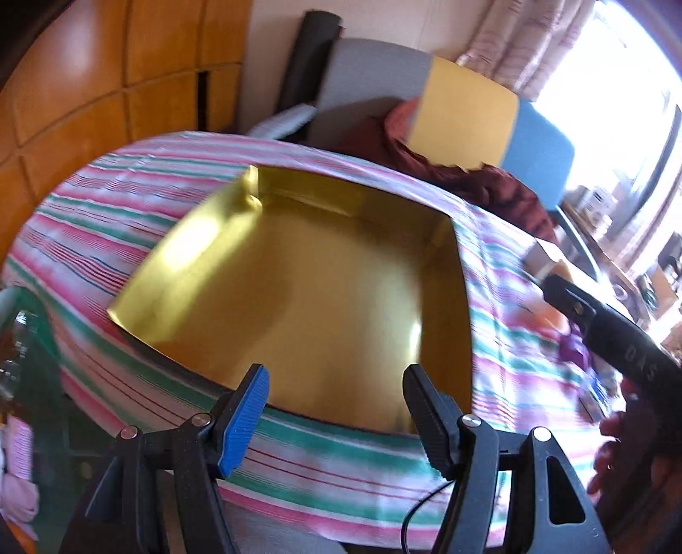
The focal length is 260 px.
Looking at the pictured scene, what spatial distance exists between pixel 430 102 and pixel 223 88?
887mm

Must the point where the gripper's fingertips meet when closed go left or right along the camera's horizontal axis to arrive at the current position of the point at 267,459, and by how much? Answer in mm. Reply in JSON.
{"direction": "left", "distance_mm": 47}

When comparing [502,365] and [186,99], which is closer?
[502,365]

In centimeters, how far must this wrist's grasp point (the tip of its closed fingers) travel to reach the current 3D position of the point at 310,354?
8.7

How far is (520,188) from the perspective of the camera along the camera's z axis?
54.6cm

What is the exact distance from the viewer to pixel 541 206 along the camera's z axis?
1.785 ft

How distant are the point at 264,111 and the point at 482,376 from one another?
1423 mm

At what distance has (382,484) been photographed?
0.154 m

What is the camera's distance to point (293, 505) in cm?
13.9

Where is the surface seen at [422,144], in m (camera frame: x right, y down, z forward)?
(0.327, -0.573, 0.820)

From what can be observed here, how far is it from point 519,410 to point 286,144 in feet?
1.930

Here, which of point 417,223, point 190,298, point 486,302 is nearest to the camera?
point 190,298

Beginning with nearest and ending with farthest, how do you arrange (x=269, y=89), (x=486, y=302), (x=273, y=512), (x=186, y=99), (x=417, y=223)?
(x=273, y=512)
(x=486, y=302)
(x=417, y=223)
(x=186, y=99)
(x=269, y=89)

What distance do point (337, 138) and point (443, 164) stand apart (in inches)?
16.65

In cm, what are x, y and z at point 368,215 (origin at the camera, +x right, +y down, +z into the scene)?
(4.4, -10.8, 33.6)

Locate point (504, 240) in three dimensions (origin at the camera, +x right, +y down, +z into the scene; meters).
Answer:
(0.320, -0.108, 0.411)

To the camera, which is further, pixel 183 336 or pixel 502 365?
pixel 502 365

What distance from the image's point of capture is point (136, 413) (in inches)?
5.76

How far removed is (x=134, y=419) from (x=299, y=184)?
0.325 meters

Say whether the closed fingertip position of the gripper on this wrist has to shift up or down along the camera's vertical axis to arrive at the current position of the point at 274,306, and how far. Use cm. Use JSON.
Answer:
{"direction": "up", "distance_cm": 2.6}

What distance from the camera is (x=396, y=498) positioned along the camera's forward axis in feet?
0.486

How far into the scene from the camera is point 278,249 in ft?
0.924

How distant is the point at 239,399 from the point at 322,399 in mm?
116

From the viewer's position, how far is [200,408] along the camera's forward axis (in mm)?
165

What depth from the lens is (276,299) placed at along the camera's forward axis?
242mm

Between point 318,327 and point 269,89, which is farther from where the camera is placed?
point 269,89

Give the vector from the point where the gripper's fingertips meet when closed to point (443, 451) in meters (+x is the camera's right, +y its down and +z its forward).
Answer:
(0.034, 0.013, -0.066)
